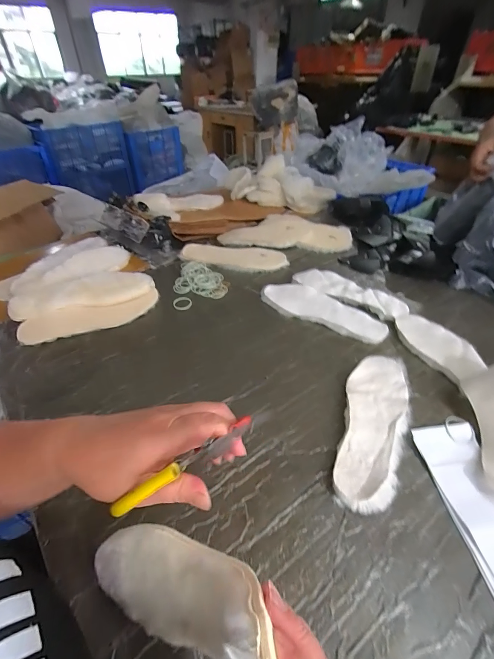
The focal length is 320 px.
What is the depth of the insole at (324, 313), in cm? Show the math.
Edges: (262, 288), (389, 333)
Physical span: about 29.1 cm
Apparent span = sqrt((389 - 262)^2 + (333 - 288)^2) = 135 px
Distance = focal length * physical span / apparent span = 320 * 29.1 / 135 = 69.0 cm
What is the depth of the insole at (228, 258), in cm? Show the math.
Edges: (180, 255), (288, 262)
Physical span: about 29.1 cm
Apparent span = sqrt((288 - 180)^2 + (262 - 255)^2) = 108 px
Distance = focal length * physical span / apparent span = 320 * 29.1 / 108 = 86.2 cm
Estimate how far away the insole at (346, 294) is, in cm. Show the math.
Edges: (303, 271), (408, 315)
Physical span: about 26.6 cm
Apparent span = sqrt((408 - 303)^2 + (315 - 271)^2) = 114 px
Distance = focal length * physical span / apparent span = 320 * 26.6 / 114 = 74.7 cm
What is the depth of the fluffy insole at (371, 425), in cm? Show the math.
Edges: (386, 356), (362, 515)
Physical span: about 24.2 cm
Apparent span = sqrt((386 - 362)^2 + (515 - 356)^2) = 161 px
Distance = focal length * physical span / apparent span = 320 * 24.2 / 161 = 48.1 cm
